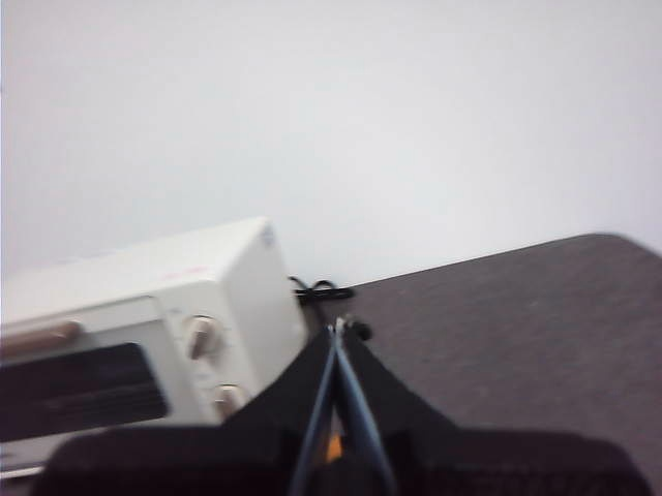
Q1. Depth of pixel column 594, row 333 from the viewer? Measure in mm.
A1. Roughly 539 millimeters

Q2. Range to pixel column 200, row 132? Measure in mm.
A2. Roughly 772 millimeters

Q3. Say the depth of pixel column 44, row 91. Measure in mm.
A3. Roughly 762 millimeters

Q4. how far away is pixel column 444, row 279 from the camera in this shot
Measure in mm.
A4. Roughly 774 millimeters

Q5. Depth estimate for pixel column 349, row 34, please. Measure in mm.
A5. Roughly 715 millimeters

